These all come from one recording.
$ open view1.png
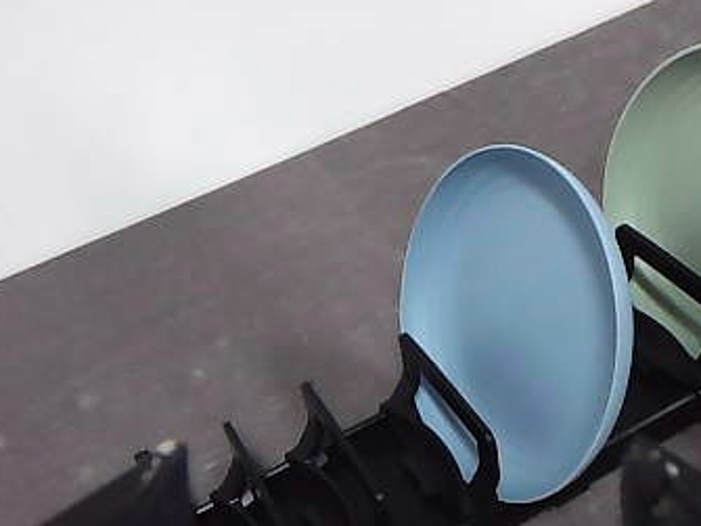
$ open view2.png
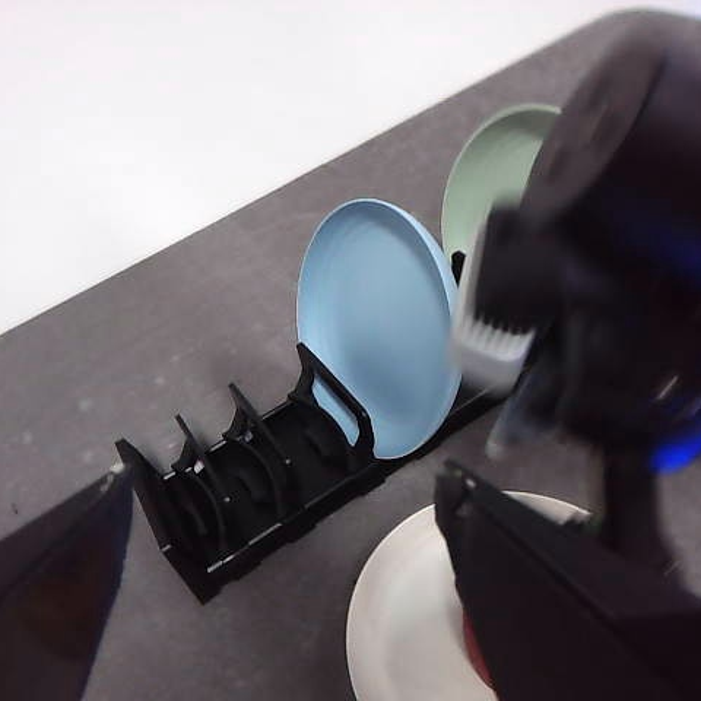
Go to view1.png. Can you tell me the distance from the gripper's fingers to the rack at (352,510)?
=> Approximately 43.9 centimeters
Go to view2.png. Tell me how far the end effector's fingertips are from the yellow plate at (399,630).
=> Approximately 36.4 centimeters
